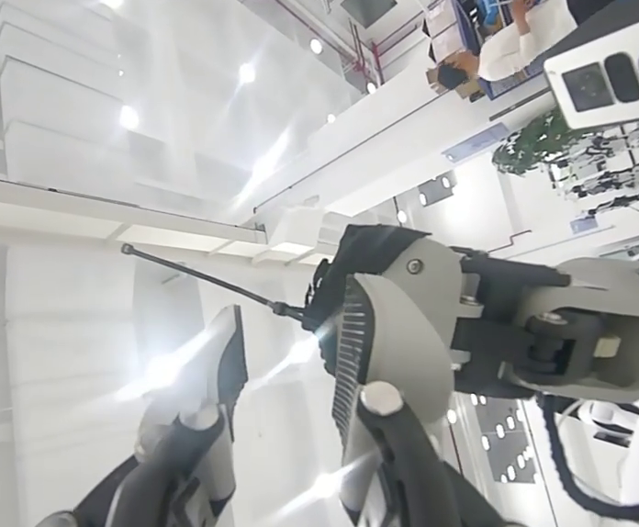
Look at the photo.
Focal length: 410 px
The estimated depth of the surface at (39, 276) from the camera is 2.66 m.
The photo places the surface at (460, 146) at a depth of 3.77 m.
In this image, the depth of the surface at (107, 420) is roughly 2.65 m.
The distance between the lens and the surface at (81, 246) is 2.93 m.
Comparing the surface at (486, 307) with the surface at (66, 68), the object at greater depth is the surface at (66, 68).
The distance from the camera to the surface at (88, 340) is 2.77 m.
